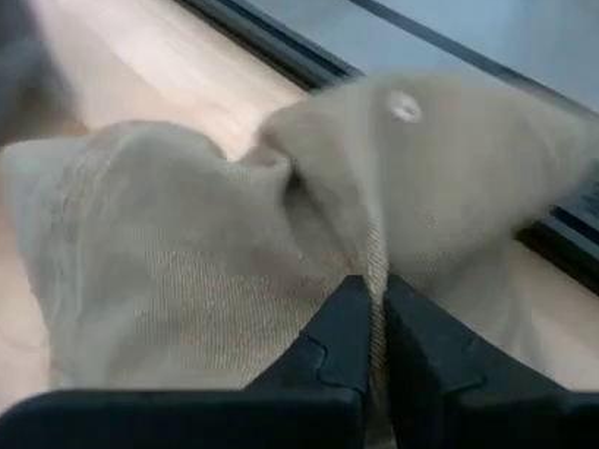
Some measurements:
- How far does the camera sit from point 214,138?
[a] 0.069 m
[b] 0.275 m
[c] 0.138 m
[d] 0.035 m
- [b] 0.275 m
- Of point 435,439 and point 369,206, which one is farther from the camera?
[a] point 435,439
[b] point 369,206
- [b] point 369,206
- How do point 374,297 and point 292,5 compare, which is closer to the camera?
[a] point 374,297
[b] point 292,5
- [a] point 374,297
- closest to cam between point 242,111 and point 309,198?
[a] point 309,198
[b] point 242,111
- [a] point 309,198
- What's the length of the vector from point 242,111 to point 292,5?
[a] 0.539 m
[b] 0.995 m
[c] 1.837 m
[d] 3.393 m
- [c] 1.837 m
